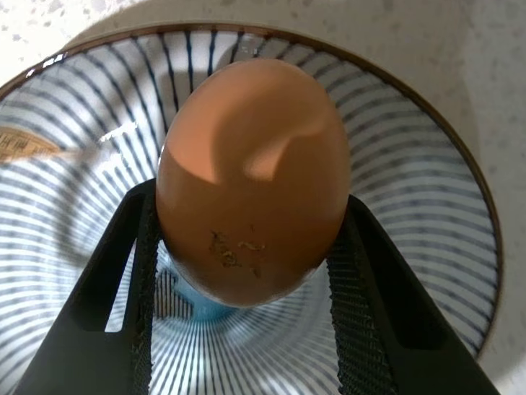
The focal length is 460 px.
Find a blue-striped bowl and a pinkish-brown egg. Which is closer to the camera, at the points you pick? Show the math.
Blue-striped bowl: pixel (24, 250), depth ≈ 16.3 cm
Pinkish-brown egg: pixel (251, 178), depth ≈ 9.3 cm
Comparison: 9.3 < 16.3
Answer: pinkish-brown egg
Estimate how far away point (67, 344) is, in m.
0.077
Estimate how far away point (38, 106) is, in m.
0.131
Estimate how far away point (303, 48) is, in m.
0.131
